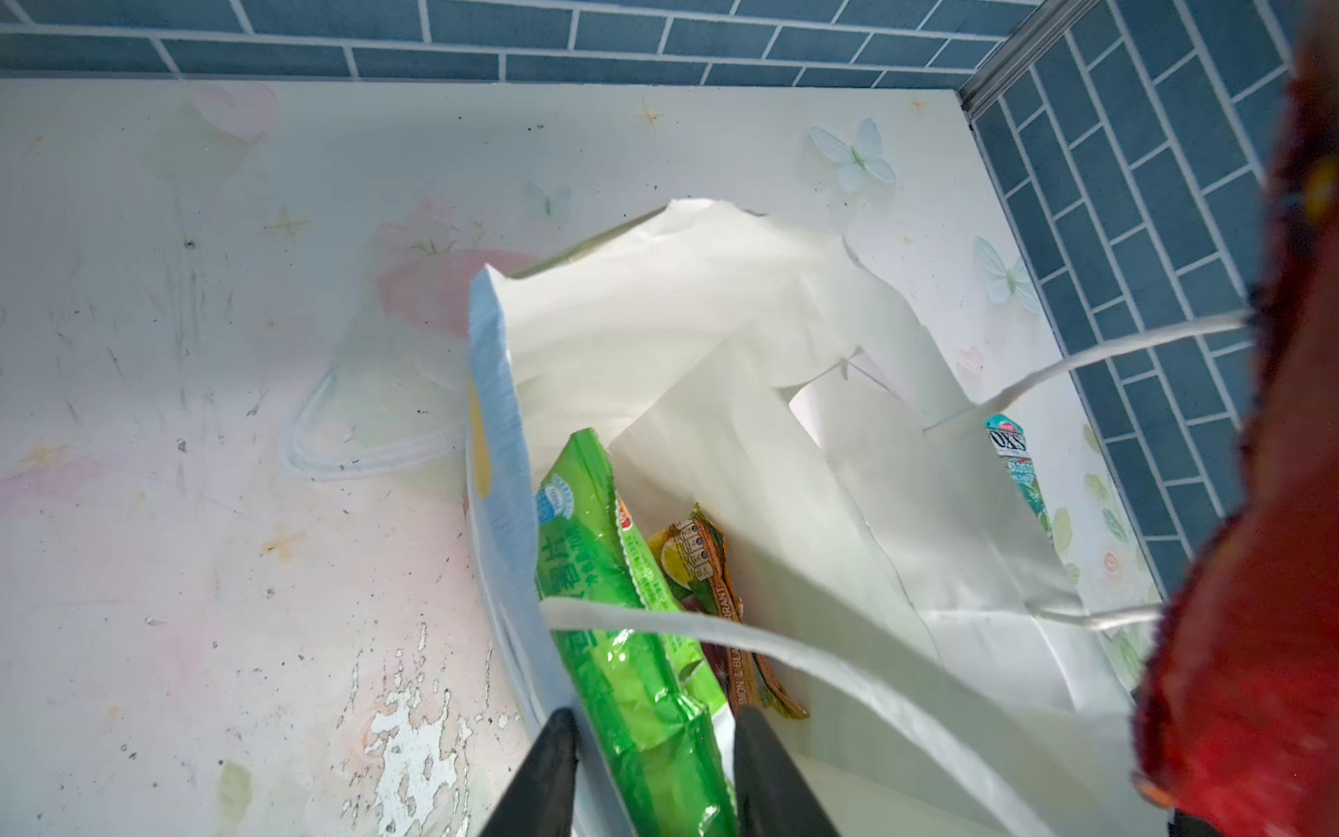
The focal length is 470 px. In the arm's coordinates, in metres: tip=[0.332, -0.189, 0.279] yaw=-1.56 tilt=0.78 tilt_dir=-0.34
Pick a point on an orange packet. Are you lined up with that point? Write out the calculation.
Orange packet: pixel (696, 558)
Where the gripper would land if it went straight down: (534, 614)
Offset right in the picture ≈ 0.099 m
Offset up in the picture ≈ 0.036 m
Picture right, in the arm's axes = (cos(yaw), sin(yaw)) = (cos(-1.56), sin(-1.56)) = (0.011, -1.000)
Picture up, in the arm's axes = (-sin(yaw), cos(yaw)) = (1.000, 0.011)
Move = offset right × picture right + offset up × picture up = 0.099 × (0.011, -1.000) + 0.036 × (1.000, 0.011) = (0.037, -0.099) m
New position = tip + move = (0.332, -0.189) + (0.037, -0.099) = (0.369, -0.288) m
Distance to move = √(0.037² + (-0.099)²) = 0.106 m
Lined up (within 0.02 m)? 0.106 ≥ 0.02, so no
